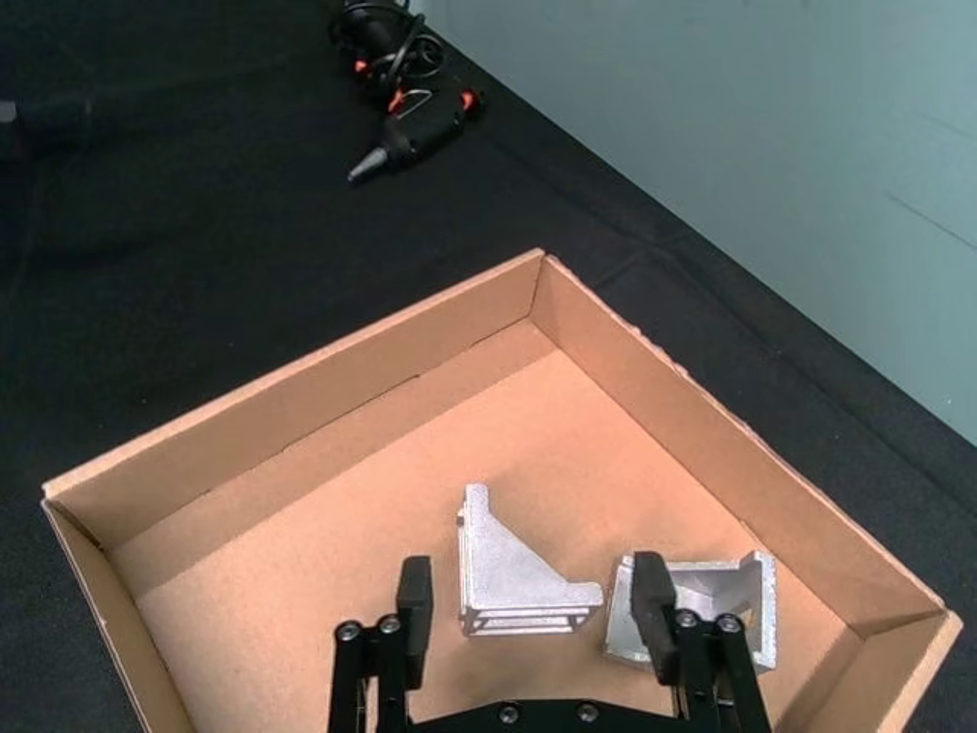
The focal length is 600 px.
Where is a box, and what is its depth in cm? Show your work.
Location: (255, 523)
Endpoints: (46, 492), (819, 492)
Size in the image = 819 - 46 = 773 px
True size ≈ 24.6 cm
Depth = focal length * true size / size in the image = 600 * 24.6 / 773 = 19.1 cm
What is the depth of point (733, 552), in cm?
23.3
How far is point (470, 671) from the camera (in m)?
0.192
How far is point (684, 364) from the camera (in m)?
0.291
